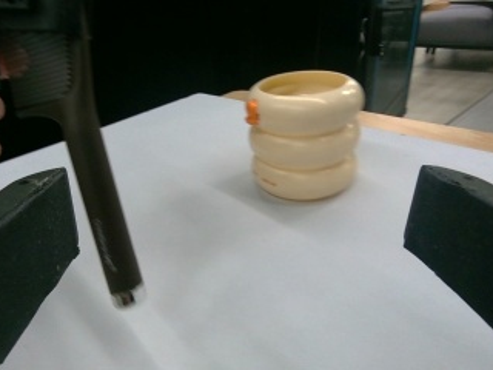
| estimated width of the cream container at (305, 134) (inches) | 3.7 |
